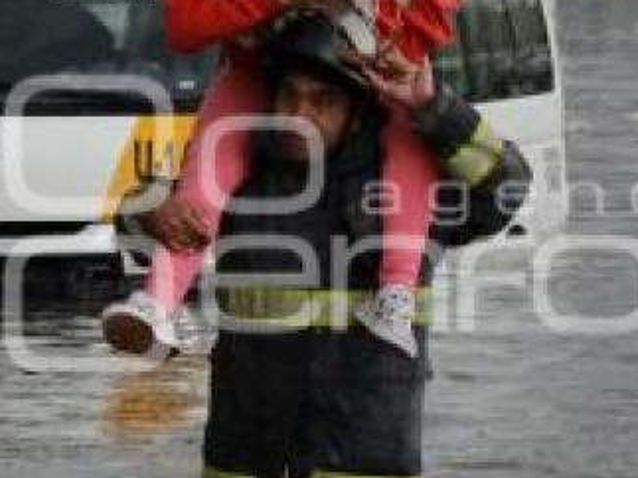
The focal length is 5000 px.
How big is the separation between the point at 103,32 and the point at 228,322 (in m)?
7.25

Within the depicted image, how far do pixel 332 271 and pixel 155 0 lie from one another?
24.0 feet

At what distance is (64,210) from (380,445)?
6.76 meters

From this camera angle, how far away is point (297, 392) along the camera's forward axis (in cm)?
1141

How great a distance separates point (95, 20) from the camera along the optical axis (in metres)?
18.8

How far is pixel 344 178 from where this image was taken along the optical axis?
11.5 m

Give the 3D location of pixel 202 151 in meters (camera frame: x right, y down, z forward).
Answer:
(-0.27, -0.20, 11.44)

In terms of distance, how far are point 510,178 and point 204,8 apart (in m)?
0.86

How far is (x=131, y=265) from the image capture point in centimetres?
1806

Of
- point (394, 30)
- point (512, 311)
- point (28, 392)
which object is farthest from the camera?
point (512, 311)

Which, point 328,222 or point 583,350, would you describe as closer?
point 328,222

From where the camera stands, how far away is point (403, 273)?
11428 millimetres

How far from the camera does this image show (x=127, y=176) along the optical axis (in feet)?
59.2

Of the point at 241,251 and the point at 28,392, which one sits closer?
the point at 241,251

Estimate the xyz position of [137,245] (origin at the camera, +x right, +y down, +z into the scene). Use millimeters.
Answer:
(-429, 16, 11830)

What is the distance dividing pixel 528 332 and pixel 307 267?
6976 mm

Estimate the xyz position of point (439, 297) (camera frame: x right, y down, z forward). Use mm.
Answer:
(474, 229, 19683)

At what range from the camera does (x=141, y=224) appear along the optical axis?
454 inches

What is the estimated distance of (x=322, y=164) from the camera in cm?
1149

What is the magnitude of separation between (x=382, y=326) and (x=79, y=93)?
7044 millimetres

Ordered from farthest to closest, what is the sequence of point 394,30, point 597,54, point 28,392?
point 597,54
point 28,392
point 394,30

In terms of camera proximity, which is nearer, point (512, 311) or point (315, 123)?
point (315, 123)

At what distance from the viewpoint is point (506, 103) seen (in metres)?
19.7
